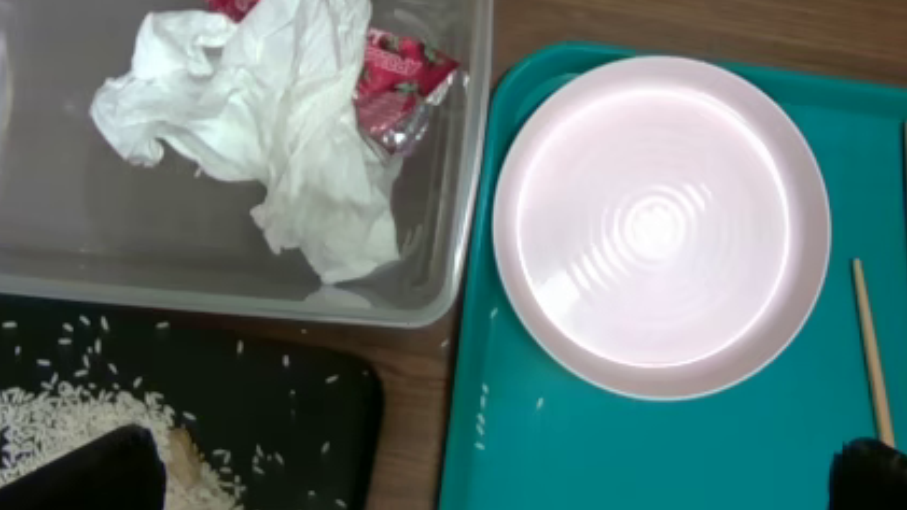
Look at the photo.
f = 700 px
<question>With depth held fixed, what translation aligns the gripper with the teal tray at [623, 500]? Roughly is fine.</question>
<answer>Right by 7 cm / down by 24 cm.</answer>
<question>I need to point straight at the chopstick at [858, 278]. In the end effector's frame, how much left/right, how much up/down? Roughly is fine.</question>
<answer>Right by 21 cm / down by 14 cm.</answer>
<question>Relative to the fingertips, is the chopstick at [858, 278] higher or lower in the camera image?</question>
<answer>Higher.</answer>
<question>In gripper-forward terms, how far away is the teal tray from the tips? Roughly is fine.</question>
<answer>21 cm.</answer>
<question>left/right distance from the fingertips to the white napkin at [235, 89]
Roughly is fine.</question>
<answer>Left by 13 cm.</answer>
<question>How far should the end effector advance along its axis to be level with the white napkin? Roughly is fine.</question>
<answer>27 cm.</answer>
